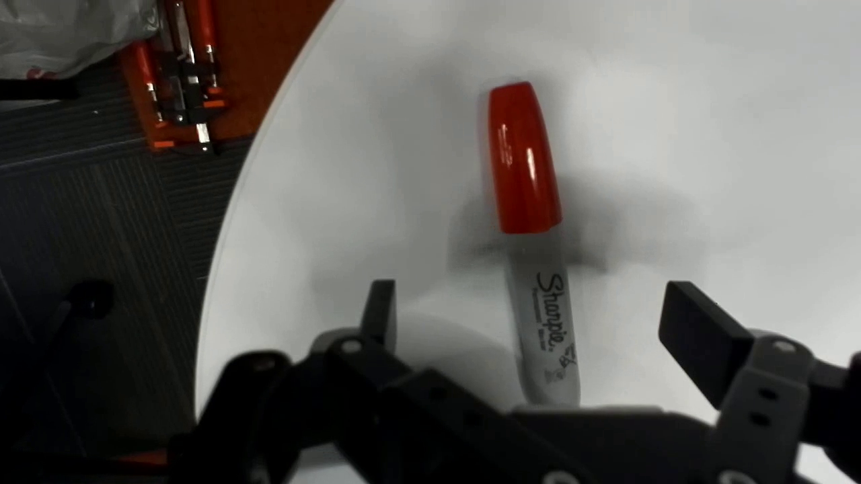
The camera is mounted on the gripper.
Q: If the plastic bag at pixel (61,34) were slid sideways to the farther side edge of the photo, which edge would it reach, left or right?
[A] left
[B] right
A: [B]
Q: Moving the plastic bag at pixel (61,34) away from the photo's centre by pushing: which side is the pusher on, right or left?
[A] right
[B] left
A: [A]
